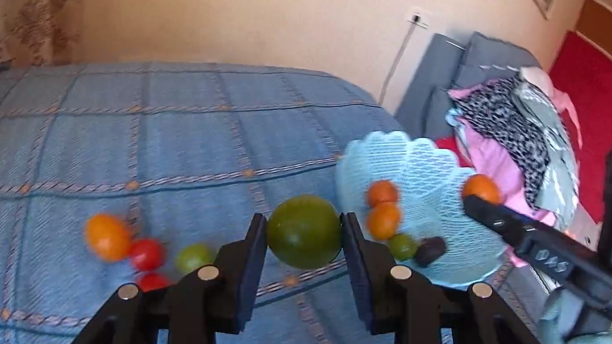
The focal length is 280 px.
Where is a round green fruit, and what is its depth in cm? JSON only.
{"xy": [303, 227], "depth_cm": 10.9}
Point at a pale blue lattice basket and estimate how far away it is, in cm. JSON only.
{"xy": [427, 175], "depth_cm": 35.3}
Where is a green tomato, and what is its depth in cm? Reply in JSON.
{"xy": [197, 255], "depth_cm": 18.5}
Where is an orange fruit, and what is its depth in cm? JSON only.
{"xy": [383, 219], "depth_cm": 26.0}
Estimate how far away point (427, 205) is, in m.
0.337
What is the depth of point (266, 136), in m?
0.357
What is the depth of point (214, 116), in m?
0.355
